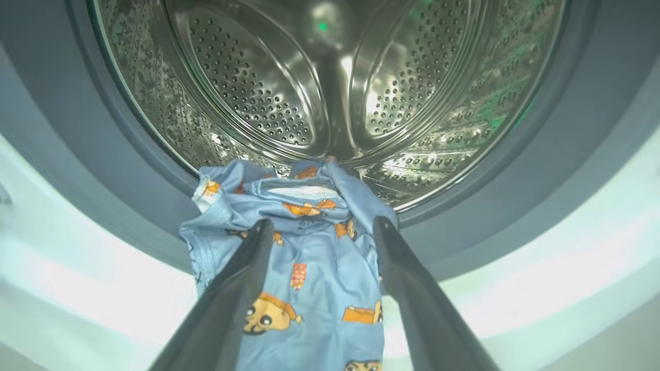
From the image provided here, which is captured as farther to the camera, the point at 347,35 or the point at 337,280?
the point at 347,35

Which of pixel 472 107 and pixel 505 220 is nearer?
pixel 505 220

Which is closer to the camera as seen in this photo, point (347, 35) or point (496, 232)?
point (496, 232)

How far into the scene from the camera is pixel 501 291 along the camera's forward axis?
7.99 inches

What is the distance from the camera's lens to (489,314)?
0.212 m

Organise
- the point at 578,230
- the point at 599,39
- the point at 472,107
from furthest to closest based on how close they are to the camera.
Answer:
the point at 472,107, the point at 578,230, the point at 599,39

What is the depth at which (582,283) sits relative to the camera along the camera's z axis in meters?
0.182

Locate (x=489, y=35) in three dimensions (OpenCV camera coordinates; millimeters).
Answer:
(245, -223, 378)

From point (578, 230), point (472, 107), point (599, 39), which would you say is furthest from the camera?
point (472, 107)

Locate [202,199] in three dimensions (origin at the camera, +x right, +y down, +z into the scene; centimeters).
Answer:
(-8.3, 1.3, 16.2)

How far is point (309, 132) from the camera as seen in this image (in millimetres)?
496

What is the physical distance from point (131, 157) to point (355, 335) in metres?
0.191

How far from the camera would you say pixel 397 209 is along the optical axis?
24.6 cm

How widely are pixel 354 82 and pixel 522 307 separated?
1.283 feet

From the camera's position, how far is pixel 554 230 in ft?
0.546

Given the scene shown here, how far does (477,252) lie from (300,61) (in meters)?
0.393

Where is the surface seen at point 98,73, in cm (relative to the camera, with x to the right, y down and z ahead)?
(-13.7, -6.2, 14.1)

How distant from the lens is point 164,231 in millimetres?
154

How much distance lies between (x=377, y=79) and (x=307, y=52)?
13.1 centimetres

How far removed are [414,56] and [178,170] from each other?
409 mm

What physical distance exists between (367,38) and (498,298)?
39.8cm

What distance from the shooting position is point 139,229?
5.91 inches

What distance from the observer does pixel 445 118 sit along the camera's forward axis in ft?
1.468
